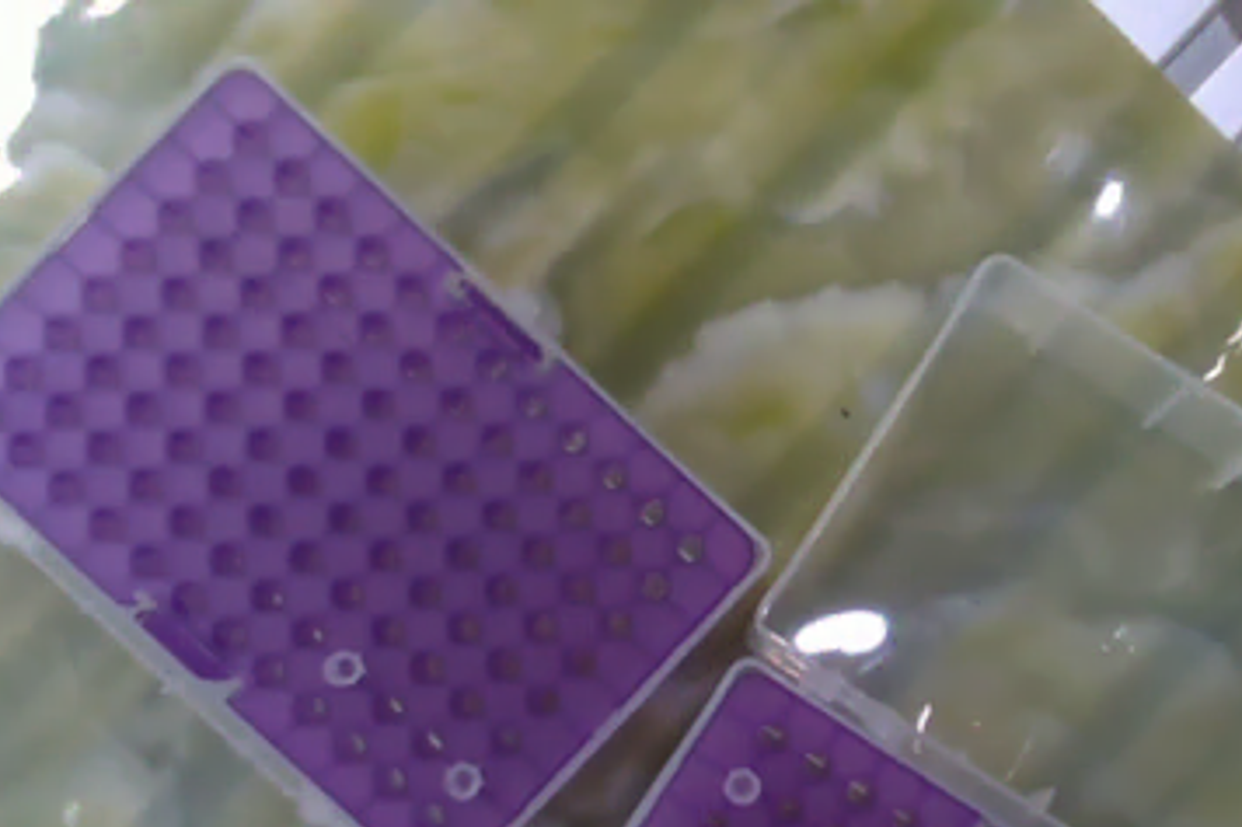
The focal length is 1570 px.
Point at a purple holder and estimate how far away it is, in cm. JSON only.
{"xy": [329, 472], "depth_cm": 26.3}
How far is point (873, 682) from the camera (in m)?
0.310
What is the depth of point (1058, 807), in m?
0.311
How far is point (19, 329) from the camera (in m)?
0.262
